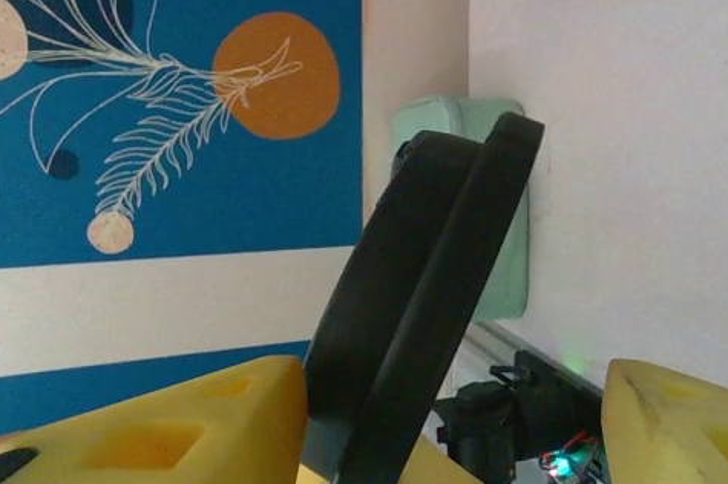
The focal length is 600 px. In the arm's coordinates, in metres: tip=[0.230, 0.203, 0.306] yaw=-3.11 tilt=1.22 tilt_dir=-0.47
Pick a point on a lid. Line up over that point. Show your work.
Lid: pixel (419, 294)
Going straight down, the gripper lands at: (454, 385)
Gap right in the picture ≈ 0.005 m (measured parallel to the ground, though from here the point appears left of the landing spot)
Gap up in the picture ≈ 0.016 m
Picture right, in the arm's axes = (cos(yaw), sin(yaw)) = (cos(-3.11), sin(-3.11)) = (-1.000, -0.032)
Picture up, in the arm's axes = (-sin(yaw), cos(yaw)) = (0.032, -1.000)
Move = gap right · picture right + gap up · picture up = 0.005 · (-1.000, -0.032) + 0.016 · (0.032, -1.000) = (-0.004, -0.016) m
Target = tip + move = (0.230, 0.203) + (-0.004, -0.016) = (0.226, 0.187) m
Distance to move = √((-0.004)² + (-0.016)²) = 0.016 m
Lined up before the move (within 0.02 m)? 0.016 < 0.02, so yes
